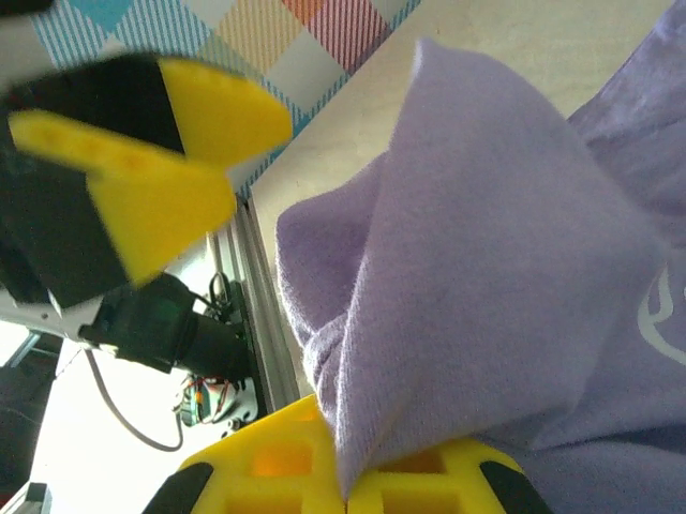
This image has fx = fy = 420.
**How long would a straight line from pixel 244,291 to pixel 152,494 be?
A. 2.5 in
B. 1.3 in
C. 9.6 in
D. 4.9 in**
C

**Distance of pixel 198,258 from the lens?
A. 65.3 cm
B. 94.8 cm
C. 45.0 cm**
A

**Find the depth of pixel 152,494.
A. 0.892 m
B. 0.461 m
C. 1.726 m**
B

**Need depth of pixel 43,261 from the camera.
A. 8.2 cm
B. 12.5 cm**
B

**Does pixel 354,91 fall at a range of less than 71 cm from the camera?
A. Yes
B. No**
A

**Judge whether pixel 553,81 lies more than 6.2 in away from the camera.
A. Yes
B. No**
A

